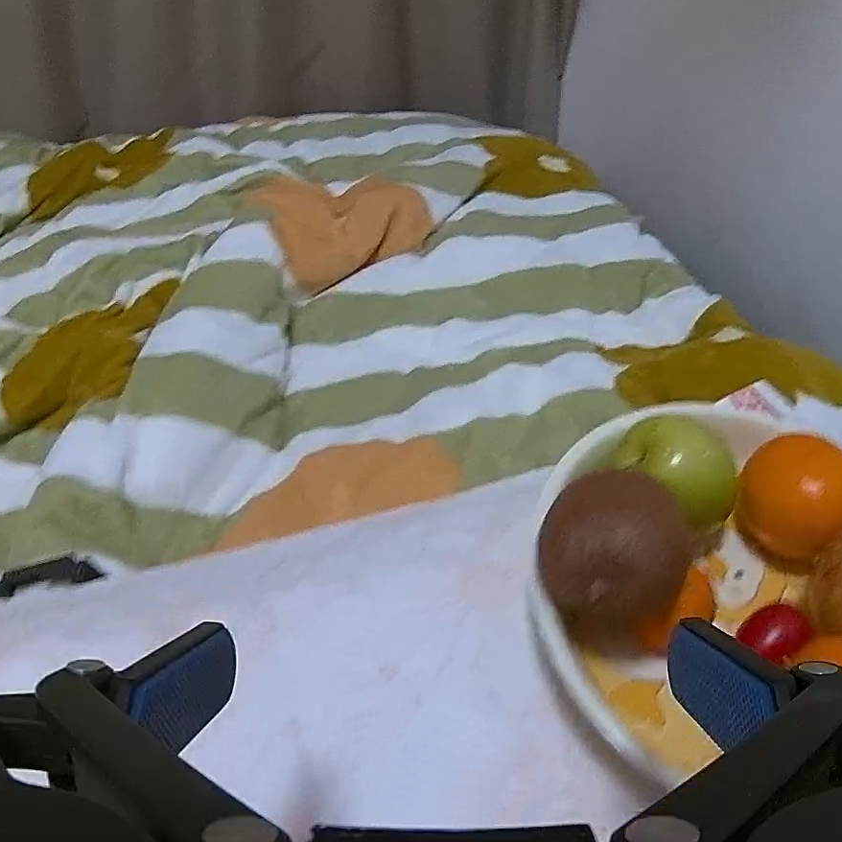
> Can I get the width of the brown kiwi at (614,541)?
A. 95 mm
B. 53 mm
B.
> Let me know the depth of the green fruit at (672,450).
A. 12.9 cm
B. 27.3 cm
B.
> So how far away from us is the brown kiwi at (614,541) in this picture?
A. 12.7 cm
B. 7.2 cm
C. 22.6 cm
C.
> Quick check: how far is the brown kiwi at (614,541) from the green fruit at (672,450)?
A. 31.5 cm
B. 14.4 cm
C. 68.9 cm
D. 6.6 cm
D.
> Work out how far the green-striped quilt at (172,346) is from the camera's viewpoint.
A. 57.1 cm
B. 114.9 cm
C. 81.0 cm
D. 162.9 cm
A.
